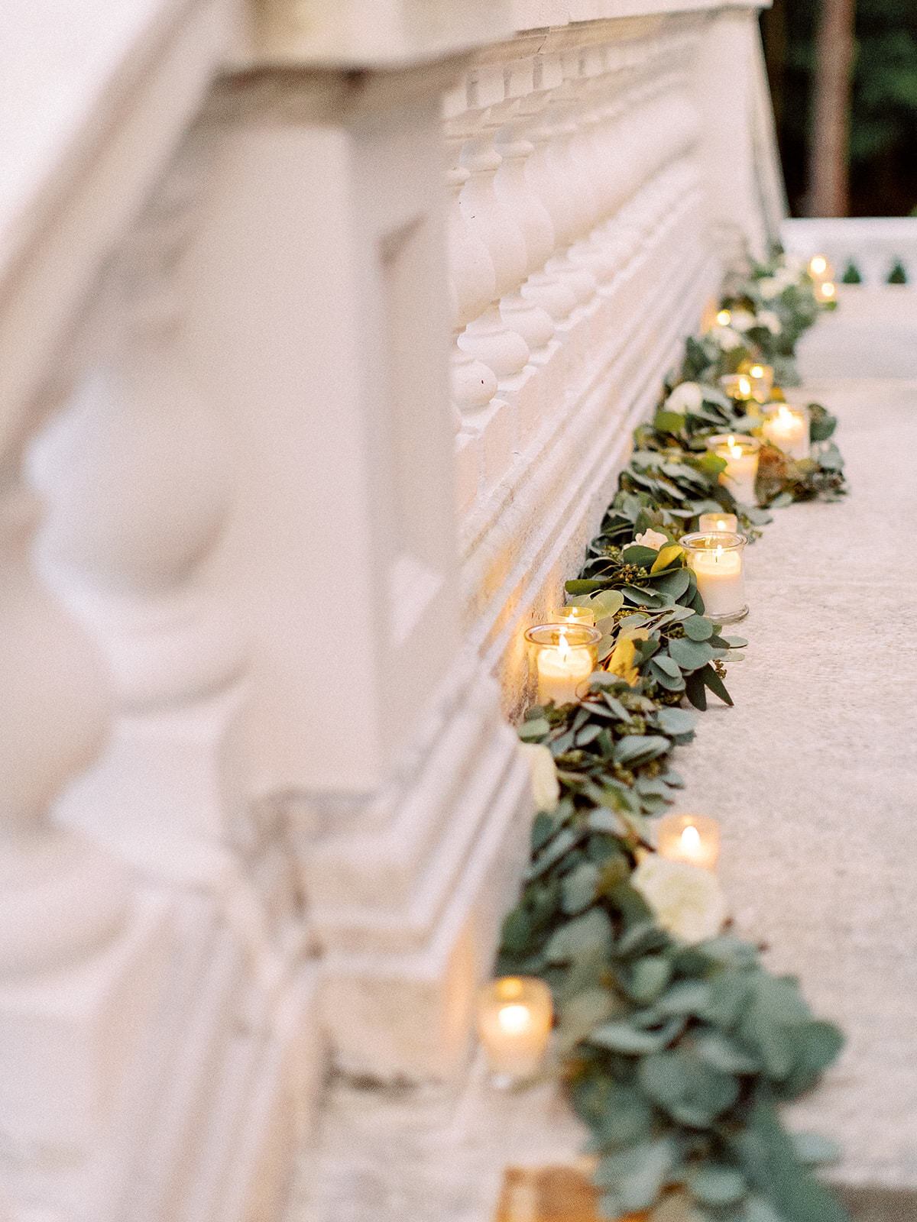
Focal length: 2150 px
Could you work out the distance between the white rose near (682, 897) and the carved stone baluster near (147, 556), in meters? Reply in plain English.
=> My estimate is 0.46 metres.
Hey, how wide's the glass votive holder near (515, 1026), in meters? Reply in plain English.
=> Probably around 0.05 metres.
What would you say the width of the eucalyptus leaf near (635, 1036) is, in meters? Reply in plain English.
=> I'd estimate 0.05 metres.
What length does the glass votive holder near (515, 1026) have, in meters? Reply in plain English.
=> That's around 0.07 metres.
